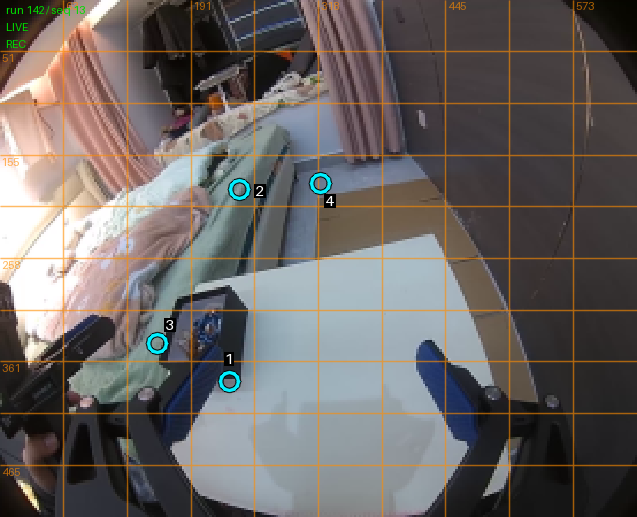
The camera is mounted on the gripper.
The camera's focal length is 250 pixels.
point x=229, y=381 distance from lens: 0.287 m.
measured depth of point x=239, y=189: 0.762 m.
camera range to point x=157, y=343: 0.372 m.
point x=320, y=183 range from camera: 1.561 m.
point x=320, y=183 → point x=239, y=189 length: 0.904 m.
